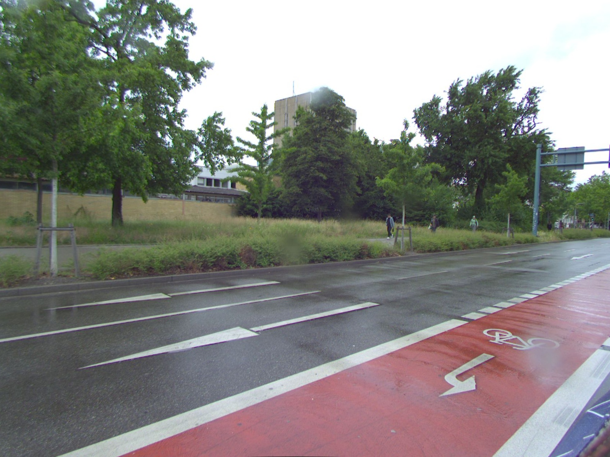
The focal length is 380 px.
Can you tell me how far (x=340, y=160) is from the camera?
3017 cm

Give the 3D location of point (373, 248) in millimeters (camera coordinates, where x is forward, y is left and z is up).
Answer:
(15028, -2715, -752)

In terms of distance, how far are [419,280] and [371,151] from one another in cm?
3040

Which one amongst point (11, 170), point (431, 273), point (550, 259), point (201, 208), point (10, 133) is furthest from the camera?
point (201, 208)

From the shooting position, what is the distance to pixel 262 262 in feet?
37.3

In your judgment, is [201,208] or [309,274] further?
[201,208]

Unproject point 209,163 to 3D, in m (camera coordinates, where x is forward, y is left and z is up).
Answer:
(21.12, 5.37, 3.55)

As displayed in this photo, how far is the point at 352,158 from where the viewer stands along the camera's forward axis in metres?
29.2

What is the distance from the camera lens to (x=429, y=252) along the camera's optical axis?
17.7m

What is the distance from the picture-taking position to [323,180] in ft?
104

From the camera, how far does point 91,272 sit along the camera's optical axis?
846 centimetres

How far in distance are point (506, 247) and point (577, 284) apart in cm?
1515

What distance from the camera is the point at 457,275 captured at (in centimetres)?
1108

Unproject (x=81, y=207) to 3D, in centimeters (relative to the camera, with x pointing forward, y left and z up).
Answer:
(2580, 1553, 141)

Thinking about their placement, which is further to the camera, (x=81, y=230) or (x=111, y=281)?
(x=81, y=230)

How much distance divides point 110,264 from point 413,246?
13431 millimetres

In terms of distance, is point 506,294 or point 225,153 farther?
point 225,153

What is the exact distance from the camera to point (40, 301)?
733 cm

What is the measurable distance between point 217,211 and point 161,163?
1650 cm

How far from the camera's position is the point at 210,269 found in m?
10.3

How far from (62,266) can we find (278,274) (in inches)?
215

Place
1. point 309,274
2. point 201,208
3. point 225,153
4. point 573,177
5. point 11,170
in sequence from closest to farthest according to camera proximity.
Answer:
point 309,274
point 11,170
point 225,153
point 201,208
point 573,177

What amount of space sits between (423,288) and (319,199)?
817 inches
